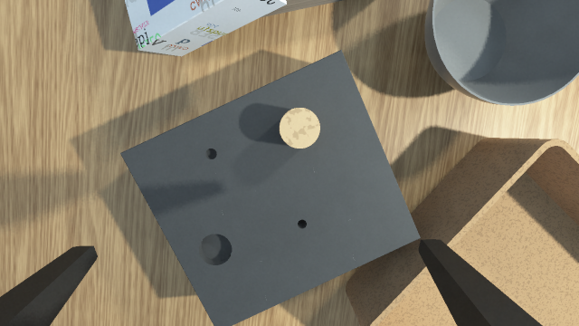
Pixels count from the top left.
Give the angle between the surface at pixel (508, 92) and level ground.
64°.

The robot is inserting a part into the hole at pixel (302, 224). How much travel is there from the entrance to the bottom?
0.4 in.

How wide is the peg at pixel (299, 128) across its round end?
0.8 in.

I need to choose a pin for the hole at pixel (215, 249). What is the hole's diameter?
0.7 in.

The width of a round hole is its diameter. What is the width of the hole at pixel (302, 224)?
0.2 in.

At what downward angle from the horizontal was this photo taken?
83°.

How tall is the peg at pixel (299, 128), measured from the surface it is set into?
0.7 in.

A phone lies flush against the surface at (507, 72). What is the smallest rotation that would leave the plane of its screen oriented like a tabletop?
57°.

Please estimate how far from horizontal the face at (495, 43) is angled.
0°.

